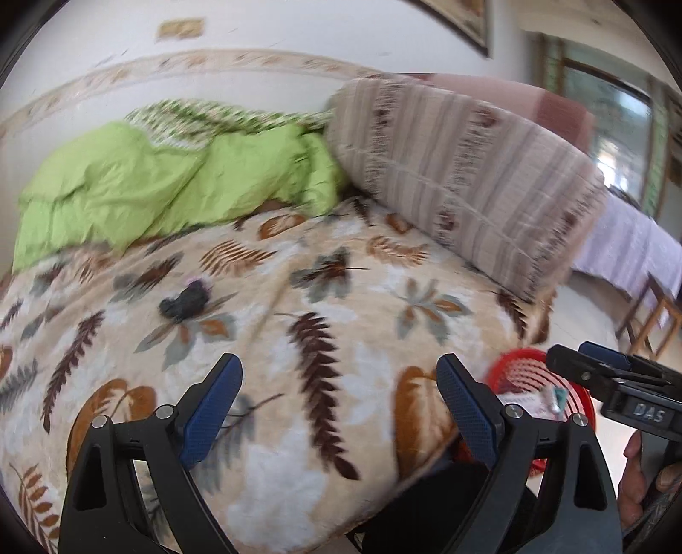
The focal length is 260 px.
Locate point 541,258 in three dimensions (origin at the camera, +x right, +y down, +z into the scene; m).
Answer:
(0.352, -0.044, 0.358)

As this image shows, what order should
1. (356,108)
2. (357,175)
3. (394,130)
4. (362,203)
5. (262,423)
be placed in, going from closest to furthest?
(262,423)
(394,130)
(356,108)
(357,175)
(362,203)

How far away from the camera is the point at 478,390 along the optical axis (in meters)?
0.080

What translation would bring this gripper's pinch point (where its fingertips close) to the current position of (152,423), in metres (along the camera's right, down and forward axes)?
(-0.058, 0.009, -0.073)

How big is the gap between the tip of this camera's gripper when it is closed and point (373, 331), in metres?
0.226

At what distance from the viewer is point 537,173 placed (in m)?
0.341

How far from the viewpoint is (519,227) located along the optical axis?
0.385 meters

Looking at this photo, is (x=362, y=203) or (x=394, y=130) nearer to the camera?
(x=394, y=130)

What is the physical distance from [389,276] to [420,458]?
1.059ft

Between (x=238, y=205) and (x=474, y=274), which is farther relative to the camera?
(x=238, y=205)

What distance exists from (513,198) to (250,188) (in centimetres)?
62.1

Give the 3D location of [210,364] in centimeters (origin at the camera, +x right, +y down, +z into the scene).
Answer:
(-15.5, 9.7, 27.7)

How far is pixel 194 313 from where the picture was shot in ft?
1.116

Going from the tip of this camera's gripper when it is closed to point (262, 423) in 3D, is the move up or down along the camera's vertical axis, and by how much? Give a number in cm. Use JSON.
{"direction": "down", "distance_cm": 10.3}

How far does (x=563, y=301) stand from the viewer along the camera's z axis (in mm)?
1218

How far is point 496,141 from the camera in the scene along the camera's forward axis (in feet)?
1.279

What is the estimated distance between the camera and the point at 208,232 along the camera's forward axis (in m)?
0.581

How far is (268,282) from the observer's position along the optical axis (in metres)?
0.420

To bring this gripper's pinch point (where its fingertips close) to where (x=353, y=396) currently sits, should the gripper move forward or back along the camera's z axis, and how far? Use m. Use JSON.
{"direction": "forward", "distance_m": 0.132}

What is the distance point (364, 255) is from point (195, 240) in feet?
1.273

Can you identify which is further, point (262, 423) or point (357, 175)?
point (357, 175)

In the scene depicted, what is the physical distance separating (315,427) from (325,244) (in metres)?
0.400

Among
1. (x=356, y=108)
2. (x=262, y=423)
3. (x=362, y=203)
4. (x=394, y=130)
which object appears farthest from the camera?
(x=362, y=203)

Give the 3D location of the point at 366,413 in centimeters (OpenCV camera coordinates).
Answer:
(2.7, 13.5, 24.8)

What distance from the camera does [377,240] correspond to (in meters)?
0.601

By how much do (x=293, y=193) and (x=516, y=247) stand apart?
630 mm

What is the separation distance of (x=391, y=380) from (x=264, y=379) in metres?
0.144
